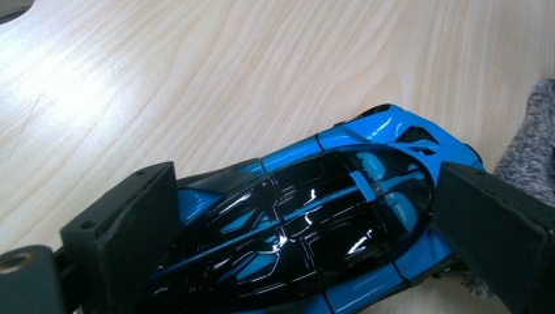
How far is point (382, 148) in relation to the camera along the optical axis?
0.114 meters

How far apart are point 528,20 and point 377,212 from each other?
20.9 cm

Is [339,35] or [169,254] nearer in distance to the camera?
[169,254]

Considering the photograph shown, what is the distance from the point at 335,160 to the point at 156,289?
0.069m

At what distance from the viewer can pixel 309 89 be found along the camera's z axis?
16.2 centimetres

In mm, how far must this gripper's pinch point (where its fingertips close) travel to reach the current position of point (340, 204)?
27

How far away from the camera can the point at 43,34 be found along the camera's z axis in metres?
0.188

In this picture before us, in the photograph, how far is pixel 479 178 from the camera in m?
0.076

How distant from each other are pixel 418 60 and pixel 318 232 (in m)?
0.141

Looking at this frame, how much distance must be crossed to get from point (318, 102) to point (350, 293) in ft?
0.330

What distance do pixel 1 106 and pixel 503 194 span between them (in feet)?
0.749

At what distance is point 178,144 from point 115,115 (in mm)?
42

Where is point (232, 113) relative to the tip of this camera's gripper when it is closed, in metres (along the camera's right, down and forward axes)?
(-0.034, -0.031, 0.040)

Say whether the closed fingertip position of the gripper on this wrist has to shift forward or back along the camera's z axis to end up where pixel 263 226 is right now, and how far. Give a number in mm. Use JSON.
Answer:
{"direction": "back", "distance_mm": 25}

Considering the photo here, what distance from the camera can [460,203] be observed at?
78 mm

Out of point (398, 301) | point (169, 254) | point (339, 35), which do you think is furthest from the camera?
point (339, 35)

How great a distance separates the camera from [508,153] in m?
0.136

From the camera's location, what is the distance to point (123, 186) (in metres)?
0.070

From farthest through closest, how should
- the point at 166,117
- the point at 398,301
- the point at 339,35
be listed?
the point at 339,35, the point at 166,117, the point at 398,301

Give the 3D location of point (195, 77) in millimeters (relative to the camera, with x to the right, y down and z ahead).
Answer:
(-48, -47, 167)

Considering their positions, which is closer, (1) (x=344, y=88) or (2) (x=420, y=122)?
(2) (x=420, y=122)

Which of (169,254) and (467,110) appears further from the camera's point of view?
(467,110)

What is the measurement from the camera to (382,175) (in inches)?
4.18

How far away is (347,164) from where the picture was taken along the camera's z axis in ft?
0.332

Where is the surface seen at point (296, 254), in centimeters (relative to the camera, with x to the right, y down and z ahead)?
(0.6, 2.9, 8.4)

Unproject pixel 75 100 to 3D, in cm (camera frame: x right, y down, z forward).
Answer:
(-11.4, -3.2, 15.9)

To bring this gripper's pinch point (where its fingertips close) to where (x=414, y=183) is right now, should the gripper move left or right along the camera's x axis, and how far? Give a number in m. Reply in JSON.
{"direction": "right", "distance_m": 0.041}
